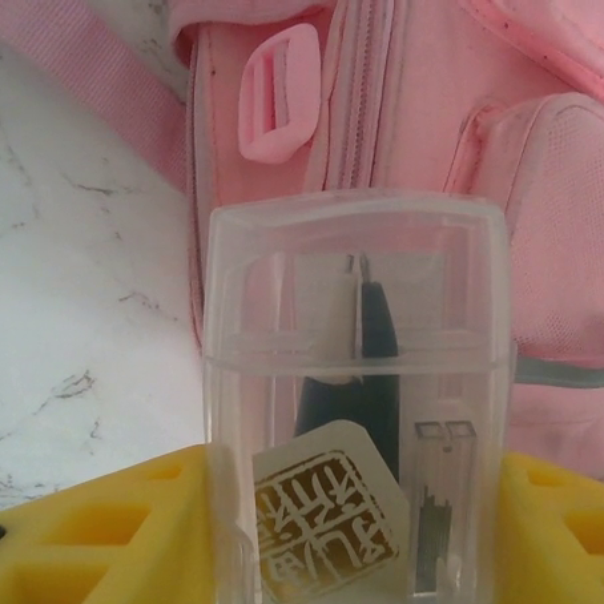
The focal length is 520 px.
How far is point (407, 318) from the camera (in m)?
0.082
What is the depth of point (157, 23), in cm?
18.0
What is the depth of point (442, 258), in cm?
8.7
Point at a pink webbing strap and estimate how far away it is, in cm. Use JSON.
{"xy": [60, 33], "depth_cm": 16.3}
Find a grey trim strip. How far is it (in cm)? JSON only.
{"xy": [532, 371], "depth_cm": 17.0}
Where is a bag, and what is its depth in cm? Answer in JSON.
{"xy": [568, 112], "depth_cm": 15.1}
